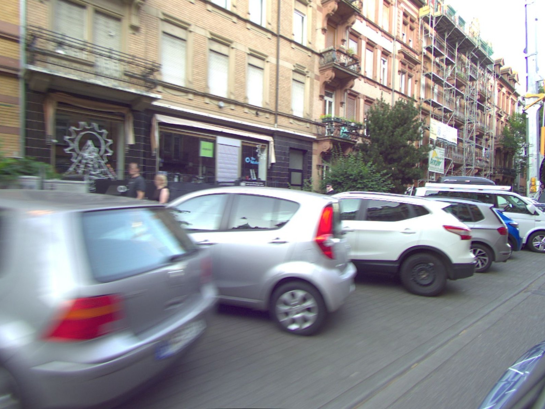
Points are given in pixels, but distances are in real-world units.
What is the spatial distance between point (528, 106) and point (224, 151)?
962 inches

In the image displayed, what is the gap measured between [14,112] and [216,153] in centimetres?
698

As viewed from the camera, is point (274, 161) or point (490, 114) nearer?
point (274, 161)

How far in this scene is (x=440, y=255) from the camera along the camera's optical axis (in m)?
5.60

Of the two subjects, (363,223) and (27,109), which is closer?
(363,223)

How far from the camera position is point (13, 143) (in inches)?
357

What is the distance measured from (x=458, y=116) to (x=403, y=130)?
52.8 feet

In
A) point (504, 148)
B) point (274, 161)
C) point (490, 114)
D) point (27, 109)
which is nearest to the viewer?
point (27, 109)

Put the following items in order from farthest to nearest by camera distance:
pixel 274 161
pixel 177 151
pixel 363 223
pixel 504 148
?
pixel 504 148
pixel 177 151
pixel 274 161
pixel 363 223

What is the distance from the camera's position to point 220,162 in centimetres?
1418

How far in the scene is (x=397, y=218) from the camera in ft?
19.1

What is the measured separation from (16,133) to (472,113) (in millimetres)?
34273

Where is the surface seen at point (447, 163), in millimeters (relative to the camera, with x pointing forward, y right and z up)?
(31033, 15333, 3483)

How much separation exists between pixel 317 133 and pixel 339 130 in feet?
6.55

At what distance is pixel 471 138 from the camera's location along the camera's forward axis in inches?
1299

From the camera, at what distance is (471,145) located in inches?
1443

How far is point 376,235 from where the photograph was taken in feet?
19.1

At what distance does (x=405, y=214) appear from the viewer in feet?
19.2

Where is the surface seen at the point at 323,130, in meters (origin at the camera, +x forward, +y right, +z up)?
(18.86, 2.79, 3.93)

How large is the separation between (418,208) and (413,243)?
627 mm

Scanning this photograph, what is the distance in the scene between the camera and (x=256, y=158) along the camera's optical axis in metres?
18.2

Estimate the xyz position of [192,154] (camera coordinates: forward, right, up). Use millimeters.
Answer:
(17684, -4228, 2549)

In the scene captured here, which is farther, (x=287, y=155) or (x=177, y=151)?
(x=177, y=151)
